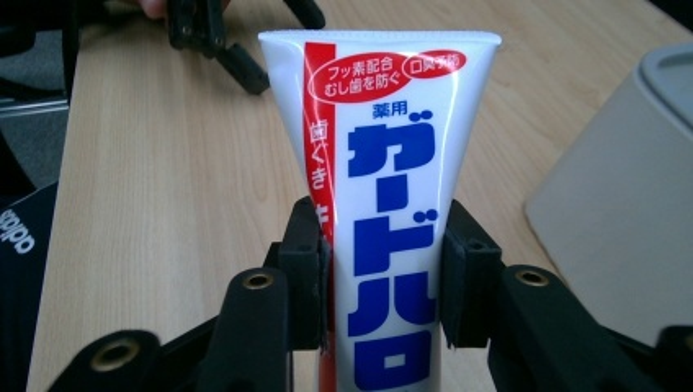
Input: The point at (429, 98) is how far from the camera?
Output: 7.3 cm
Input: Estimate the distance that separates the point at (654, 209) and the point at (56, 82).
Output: 144.2 cm
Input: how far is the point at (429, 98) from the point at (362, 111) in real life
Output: 1.4 cm
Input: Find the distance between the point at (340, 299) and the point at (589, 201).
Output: 16.4 cm
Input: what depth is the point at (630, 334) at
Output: 17.1 cm
